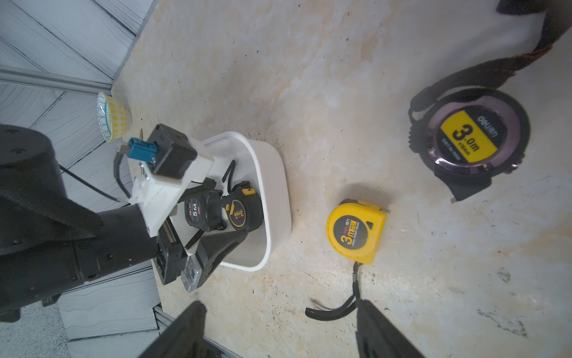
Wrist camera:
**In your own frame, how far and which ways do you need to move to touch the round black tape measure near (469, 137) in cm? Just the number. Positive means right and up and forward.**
[12.7, 5.7, 7.6]

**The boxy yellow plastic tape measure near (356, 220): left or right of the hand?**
right

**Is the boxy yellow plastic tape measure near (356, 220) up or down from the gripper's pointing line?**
down

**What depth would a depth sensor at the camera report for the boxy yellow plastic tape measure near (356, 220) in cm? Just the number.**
20.4

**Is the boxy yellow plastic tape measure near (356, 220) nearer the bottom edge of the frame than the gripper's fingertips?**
no

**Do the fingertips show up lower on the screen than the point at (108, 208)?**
yes

